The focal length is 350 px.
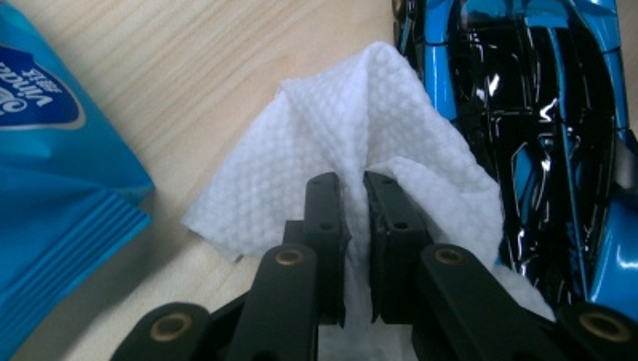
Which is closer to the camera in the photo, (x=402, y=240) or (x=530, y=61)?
(x=402, y=240)

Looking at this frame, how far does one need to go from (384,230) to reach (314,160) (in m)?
0.034

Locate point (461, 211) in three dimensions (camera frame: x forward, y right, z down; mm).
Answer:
(80, 33, 7)

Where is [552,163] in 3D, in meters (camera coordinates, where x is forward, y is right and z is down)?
(0.091, 0.061, -0.004)

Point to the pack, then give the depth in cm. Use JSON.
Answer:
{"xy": [32, 149], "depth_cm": 7.8}

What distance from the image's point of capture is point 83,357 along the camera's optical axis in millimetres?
102

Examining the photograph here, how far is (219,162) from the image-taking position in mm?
116

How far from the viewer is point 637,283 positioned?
89mm

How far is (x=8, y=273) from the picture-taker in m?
0.073

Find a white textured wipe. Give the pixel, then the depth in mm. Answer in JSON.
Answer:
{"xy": [354, 115], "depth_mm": 89}

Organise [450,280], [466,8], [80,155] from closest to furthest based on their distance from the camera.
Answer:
[450,280], [80,155], [466,8]

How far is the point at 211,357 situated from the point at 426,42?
9.9cm

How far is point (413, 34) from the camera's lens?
0.109 metres

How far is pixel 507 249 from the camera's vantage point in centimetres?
8.1

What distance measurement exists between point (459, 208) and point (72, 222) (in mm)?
87

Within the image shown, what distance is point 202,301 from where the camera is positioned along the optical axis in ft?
0.352

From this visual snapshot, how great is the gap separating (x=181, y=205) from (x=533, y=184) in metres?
0.104

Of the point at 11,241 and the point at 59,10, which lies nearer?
the point at 11,241

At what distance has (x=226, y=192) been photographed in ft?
0.316
